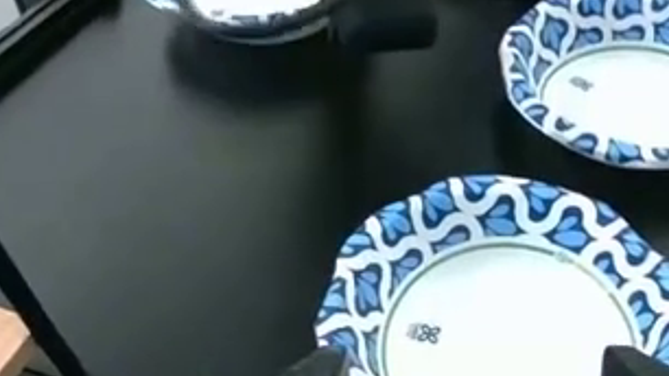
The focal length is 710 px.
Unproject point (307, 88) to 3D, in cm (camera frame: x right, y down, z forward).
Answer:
(-1.8, -7.2, 53.5)

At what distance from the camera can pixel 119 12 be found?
2.044 feet

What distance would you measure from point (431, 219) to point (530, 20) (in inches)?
7.68

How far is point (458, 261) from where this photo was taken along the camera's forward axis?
0.391m

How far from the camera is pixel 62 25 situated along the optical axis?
60.5 centimetres

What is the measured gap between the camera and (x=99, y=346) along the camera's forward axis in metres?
0.382

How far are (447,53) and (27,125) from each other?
308 mm

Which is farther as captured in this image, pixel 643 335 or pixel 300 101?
pixel 300 101

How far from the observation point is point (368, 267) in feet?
1.182

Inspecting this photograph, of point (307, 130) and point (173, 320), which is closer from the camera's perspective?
point (173, 320)

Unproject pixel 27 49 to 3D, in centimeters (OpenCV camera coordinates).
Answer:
(-23.2, -10.4, 57.9)

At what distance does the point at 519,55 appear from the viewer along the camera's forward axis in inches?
18.93

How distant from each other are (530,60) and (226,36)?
0.237 meters

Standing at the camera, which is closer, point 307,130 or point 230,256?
point 230,256

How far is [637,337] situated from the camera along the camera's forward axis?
0.340 meters

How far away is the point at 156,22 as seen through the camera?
1.998 feet

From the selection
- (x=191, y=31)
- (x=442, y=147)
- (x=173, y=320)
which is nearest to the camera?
(x=173, y=320)

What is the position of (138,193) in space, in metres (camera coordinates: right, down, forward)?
(-0.122, 0.005, 0.464)

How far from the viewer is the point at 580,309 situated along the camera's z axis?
366 millimetres

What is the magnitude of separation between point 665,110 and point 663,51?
2.33 inches

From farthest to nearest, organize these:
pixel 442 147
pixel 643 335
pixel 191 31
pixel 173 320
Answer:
pixel 191 31, pixel 442 147, pixel 173 320, pixel 643 335

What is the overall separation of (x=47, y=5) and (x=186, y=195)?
0.251 meters

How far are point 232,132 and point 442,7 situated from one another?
22.3 cm
